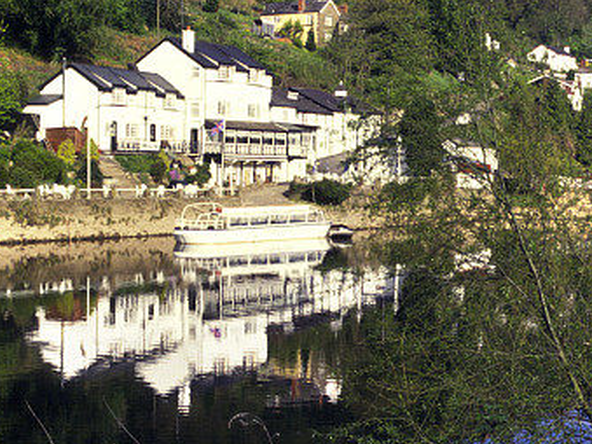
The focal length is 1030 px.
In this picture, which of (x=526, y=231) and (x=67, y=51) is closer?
(x=526, y=231)

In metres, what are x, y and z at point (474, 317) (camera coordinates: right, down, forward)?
(2.36, 1.26, 13.47)

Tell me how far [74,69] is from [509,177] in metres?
54.7

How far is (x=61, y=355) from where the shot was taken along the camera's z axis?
27.3m

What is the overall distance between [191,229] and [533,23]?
2873 cm

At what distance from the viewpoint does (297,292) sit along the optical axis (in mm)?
40798

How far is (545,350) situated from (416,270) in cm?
404

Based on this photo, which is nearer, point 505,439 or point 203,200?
point 505,439

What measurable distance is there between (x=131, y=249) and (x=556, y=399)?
42.6 metres

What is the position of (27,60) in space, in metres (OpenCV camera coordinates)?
(-17.17, -10.42, 70.23)

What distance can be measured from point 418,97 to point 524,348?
4089 mm

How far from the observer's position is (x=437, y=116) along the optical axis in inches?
540

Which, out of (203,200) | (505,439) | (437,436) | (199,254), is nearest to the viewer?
(505,439)

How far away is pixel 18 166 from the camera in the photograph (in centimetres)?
5338

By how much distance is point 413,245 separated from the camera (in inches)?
590

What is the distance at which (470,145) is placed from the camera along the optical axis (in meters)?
13.6

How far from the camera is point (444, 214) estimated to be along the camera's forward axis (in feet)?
46.7

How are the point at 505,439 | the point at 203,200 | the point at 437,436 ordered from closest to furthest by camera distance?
1. the point at 505,439
2. the point at 437,436
3. the point at 203,200

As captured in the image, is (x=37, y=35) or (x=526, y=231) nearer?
(x=526, y=231)

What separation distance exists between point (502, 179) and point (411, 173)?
2743 millimetres

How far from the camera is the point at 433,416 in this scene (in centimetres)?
1475

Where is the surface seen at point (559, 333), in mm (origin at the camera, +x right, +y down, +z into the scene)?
(3027, 1275, 11568)

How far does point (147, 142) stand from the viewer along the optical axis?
68.3m
